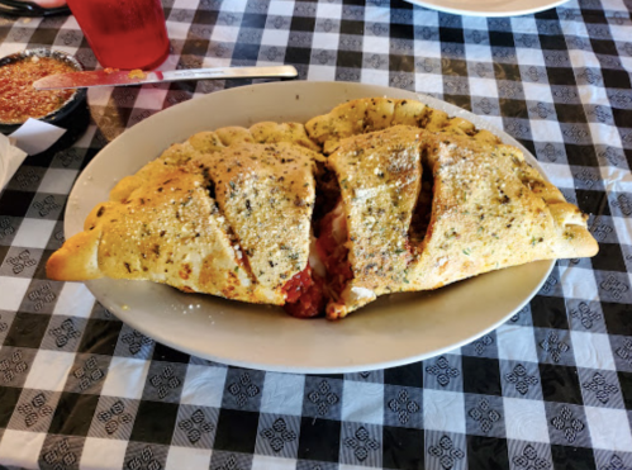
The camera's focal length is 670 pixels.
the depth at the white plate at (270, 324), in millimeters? 396 mm.
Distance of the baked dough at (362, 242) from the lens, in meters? 0.394 m.
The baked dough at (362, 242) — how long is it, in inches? 12.3 in.
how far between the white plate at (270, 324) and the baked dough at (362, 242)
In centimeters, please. 7.3 cm.
